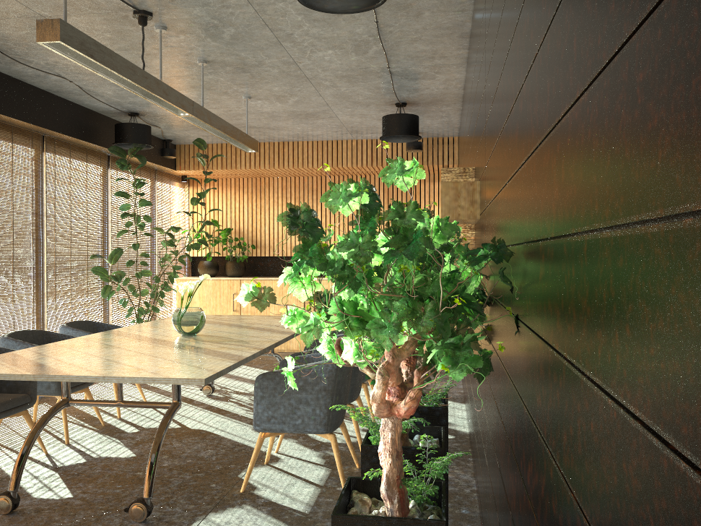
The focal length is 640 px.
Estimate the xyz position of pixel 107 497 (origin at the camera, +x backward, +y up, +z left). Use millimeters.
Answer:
(-4343, -1586, 1642)

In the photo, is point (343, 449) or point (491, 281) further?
point (343, 449)

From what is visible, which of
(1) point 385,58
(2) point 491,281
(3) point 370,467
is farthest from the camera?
(1) point 385,58

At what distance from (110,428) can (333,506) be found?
114 inches

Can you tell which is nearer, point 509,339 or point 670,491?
point 670,491

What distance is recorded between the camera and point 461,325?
1779 millimetres

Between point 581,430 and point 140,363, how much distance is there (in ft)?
11.9

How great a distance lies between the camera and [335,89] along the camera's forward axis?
7179 mm

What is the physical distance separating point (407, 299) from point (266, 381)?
2.68m

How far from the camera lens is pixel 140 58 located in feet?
19.8

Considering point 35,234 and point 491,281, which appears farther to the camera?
point 35,234

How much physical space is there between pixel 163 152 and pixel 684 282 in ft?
33.6

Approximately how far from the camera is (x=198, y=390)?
25.7 ft

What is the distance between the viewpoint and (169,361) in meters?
4.27

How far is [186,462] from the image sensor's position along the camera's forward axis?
5.07 metres

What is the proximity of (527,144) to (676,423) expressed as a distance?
1185 mm

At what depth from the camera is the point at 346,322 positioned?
6.29ft

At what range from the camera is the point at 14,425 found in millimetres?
6230

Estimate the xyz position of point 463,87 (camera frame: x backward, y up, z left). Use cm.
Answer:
(-706, 194, -125)

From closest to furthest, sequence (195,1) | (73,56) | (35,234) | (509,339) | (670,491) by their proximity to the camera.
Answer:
(670,491) → (509,339) → (73,56) → (195,1) → (35,234)

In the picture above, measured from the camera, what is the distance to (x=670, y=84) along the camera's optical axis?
2.01ft

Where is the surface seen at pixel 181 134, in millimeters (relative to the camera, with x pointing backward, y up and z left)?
(-9730, 1955, 2562)

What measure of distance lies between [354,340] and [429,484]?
566mm
